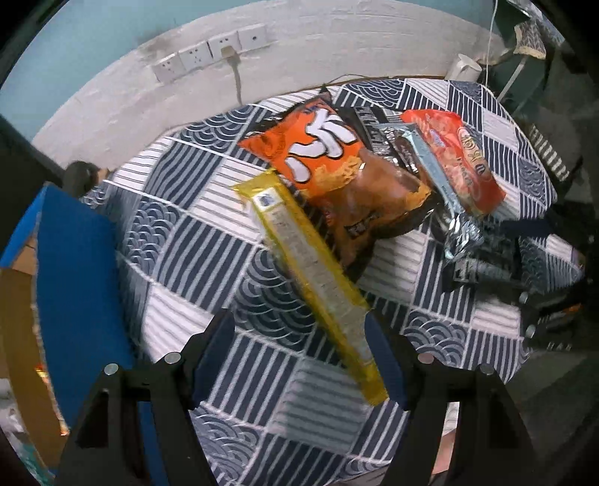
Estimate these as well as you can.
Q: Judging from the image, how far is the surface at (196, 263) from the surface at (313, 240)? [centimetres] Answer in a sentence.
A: The segment joining the surface at (196, 263) and the surface at (313, 240) has a length of 9.5 cm.
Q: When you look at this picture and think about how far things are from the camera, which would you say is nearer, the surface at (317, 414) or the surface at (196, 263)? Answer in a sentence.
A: Comparing the surface at (317, 414) with the surface at (196, 263), the nearer to the camera is the surface at (317, 414).
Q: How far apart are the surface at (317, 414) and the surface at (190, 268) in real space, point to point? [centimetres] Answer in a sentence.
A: In the real scene, the surface at (317, 414) and the surface at (190, 268) are separated by 15.3 cm, point to point.
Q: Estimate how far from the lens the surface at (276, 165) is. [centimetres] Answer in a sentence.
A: The picture puts the surface at (276, 165) at a depth of 16.2 cm.
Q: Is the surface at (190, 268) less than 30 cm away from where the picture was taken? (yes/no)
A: Yes
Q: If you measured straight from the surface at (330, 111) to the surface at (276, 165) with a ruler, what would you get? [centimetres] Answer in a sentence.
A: The surface at (330, 111) and the surface at (276, 165) are 5.7 cm apart.
